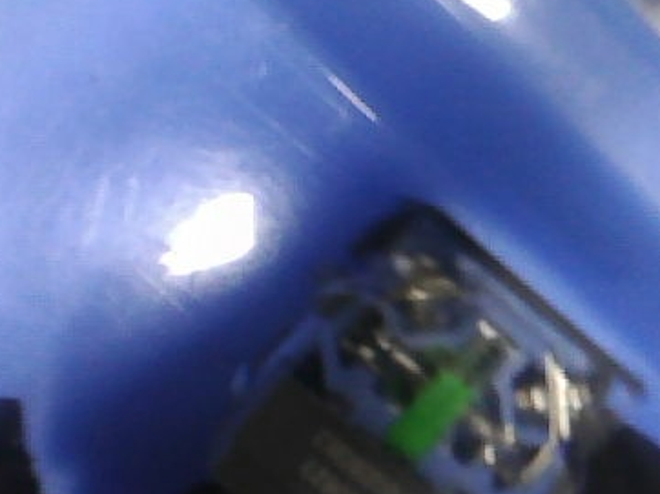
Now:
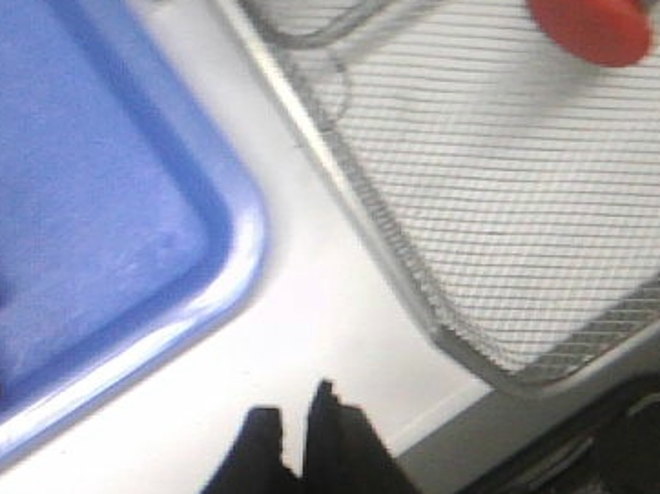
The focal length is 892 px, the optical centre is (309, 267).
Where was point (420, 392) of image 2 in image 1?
out of view
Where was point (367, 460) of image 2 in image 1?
on the gripper
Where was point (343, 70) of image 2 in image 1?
out of view
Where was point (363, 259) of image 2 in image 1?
out of view
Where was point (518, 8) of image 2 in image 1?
out of view
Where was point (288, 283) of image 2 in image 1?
out of view
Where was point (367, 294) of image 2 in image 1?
out of view
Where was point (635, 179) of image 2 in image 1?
out of view
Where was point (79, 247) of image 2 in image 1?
out of view
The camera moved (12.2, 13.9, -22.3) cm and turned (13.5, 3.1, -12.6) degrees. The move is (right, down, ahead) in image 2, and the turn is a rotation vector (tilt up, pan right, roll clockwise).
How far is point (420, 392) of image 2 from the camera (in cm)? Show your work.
Match in image 1: out of view, so can't triangulate
Estimated depth ≈ 33.5 cm
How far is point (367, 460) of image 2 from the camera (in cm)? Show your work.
Match in image 1: it moves with the camera, so can't triangulate
Estimated depth ≈ 10.0 cm
